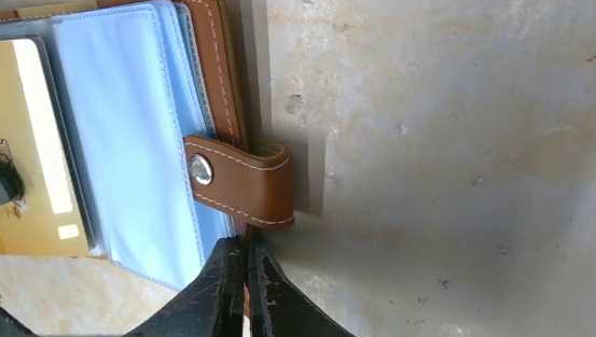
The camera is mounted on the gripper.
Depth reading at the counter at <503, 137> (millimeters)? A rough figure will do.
Around 100 millimeters
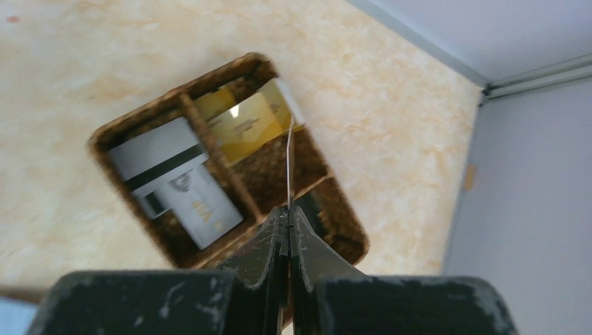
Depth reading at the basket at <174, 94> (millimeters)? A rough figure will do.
Around 279 millimeters
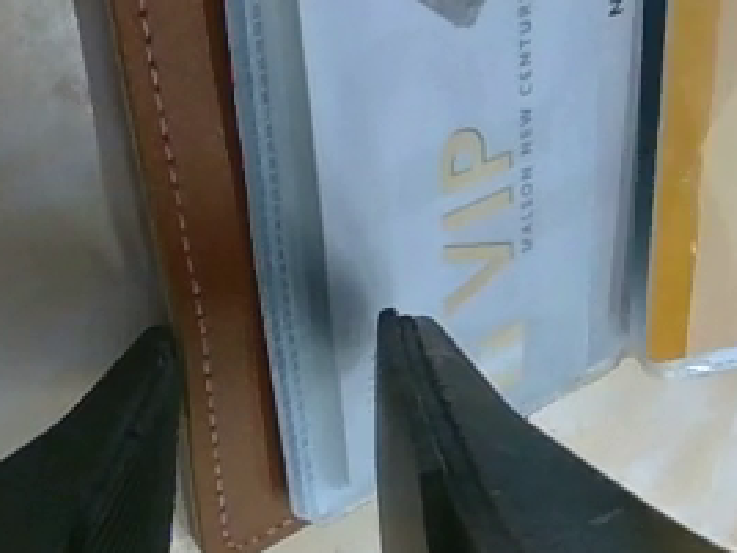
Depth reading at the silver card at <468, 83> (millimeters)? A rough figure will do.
Around 148 millimeters
